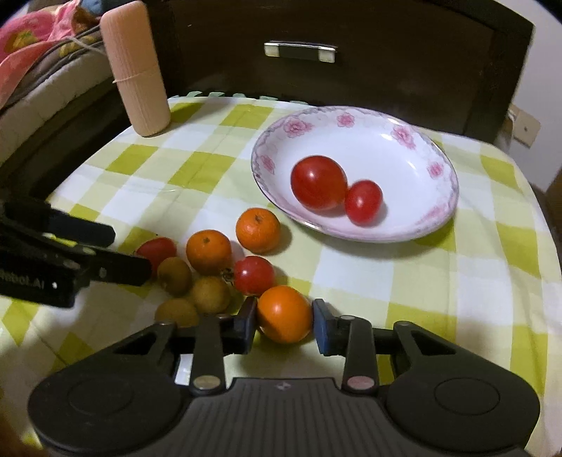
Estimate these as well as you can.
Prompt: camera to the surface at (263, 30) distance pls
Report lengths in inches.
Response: 10.2 in.

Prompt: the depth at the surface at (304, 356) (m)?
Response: 0.154 m.

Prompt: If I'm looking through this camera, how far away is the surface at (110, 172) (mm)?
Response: 263 mm.

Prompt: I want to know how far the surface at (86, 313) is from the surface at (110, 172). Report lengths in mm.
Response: 182 mm.

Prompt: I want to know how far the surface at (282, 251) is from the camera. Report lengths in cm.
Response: 19.9 cm.

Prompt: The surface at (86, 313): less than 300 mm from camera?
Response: Yes.

